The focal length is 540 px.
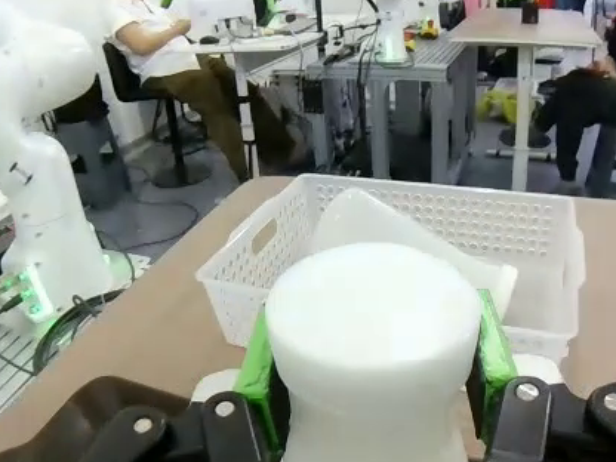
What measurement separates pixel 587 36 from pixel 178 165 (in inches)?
95.10

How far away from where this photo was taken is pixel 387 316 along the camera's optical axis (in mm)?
114

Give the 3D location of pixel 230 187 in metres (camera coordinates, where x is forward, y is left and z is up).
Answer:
(3.053, 0.448, 0.247)

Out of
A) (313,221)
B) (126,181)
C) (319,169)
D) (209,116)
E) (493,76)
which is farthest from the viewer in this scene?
(493,76)

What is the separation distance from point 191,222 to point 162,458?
266.2 centimetres

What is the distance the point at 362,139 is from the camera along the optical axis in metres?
2.63

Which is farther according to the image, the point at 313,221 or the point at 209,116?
the point at 209,116

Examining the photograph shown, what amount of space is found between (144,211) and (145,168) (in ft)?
2.28

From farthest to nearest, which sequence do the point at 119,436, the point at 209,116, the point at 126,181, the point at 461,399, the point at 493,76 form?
1. the point at 493,76
2. the point at 126,181
3. the point at 209,116
4. the point at 461,399
5. the point at 119,436

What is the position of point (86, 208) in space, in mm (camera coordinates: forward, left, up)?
(2947, 1292, 122)

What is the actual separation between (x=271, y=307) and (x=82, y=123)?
2.91 metres

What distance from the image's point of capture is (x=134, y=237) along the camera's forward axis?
2595 millimetres

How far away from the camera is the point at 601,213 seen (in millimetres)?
578

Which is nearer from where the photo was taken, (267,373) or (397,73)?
(267,373)

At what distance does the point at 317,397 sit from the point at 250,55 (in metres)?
2.36

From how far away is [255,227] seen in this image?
0.49 metres

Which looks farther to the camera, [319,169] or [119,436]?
[319,169]

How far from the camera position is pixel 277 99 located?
9.693 feet

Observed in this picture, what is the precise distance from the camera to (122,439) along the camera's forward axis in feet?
0.32

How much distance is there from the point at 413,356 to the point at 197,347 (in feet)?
1.26

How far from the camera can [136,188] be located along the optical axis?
3.16 metres

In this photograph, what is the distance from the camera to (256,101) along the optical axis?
9.222ft

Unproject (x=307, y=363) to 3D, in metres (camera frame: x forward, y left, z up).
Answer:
(0.105, 0.000, -0.027)
